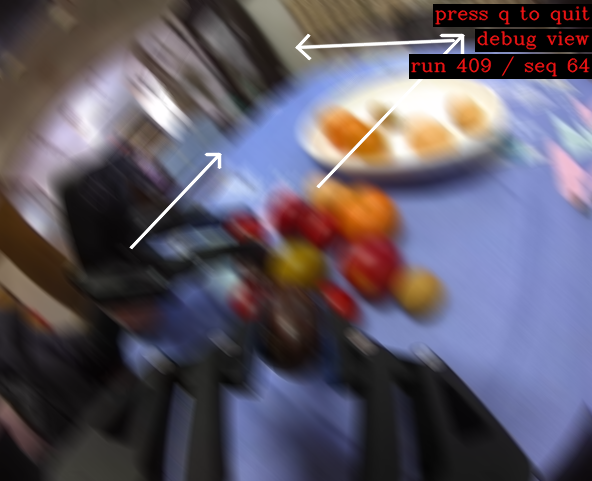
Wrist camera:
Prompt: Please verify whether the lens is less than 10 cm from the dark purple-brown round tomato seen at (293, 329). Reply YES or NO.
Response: YES

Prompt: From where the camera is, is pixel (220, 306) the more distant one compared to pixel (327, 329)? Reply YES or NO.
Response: YES

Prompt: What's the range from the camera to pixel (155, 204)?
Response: 264.6 cm

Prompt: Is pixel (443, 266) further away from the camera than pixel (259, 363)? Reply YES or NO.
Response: YES

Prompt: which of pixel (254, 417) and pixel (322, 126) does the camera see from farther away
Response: pixel (322, 126)

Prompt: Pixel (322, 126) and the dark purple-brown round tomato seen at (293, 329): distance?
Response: 26.3 cm

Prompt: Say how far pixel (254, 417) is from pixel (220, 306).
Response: 11.5 cm

